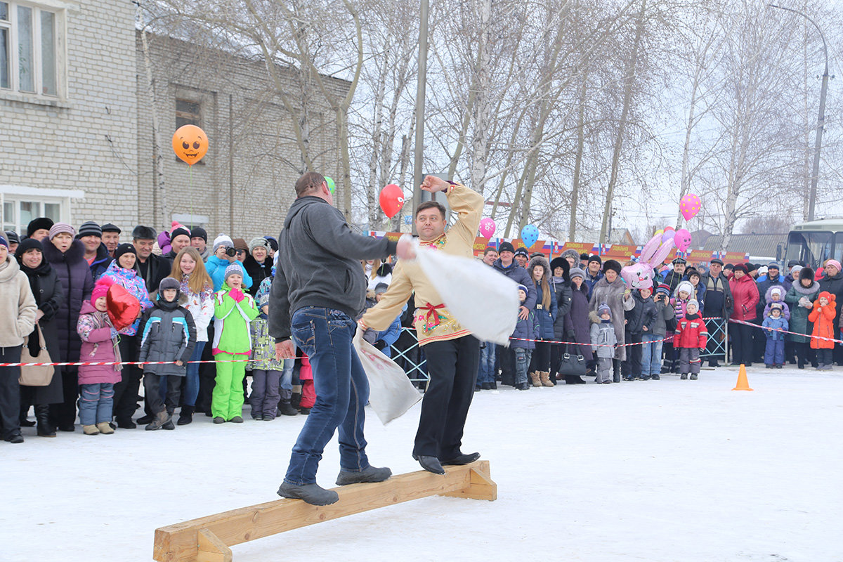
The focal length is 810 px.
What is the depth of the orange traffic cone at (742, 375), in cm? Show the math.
Opposite edges: (742, 363), (742, 390)
True size ≈ 38.8 cm
Apparent size = 390 - 363 = 27 px
Distance = focal length × true size / apparent size = 810 × 38.8 / 27 = 1164.0 cm
